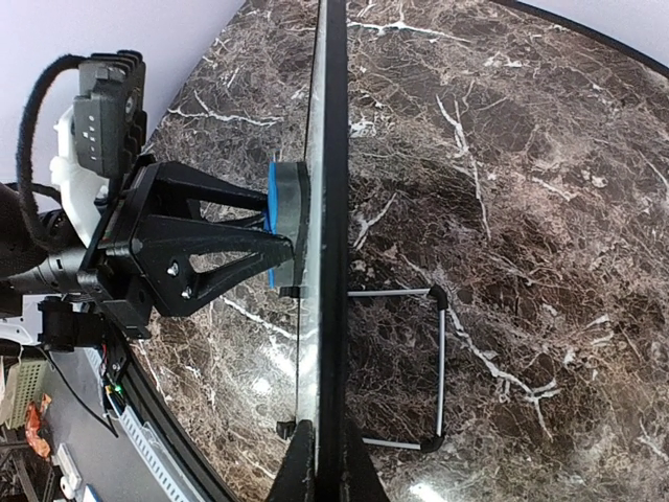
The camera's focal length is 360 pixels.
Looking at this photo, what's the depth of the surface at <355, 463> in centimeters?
The depth is 6.9 centimeters.

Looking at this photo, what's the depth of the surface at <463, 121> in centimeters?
The depth is 33.9 centimeters.

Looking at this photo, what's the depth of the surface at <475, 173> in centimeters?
The depth is 32.5 centimeters.

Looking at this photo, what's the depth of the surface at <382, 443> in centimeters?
The depth is 31.2 centimeters.

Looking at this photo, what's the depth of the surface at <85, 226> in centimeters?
The depth is 15.3 centimeters.

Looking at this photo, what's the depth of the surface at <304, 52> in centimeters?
The depth is 45.9 centimeters.

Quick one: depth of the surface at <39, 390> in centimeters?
It's about 67.4 centimeters away.

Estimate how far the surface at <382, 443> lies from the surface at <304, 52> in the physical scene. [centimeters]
The distance is about 50.1 centimeters.

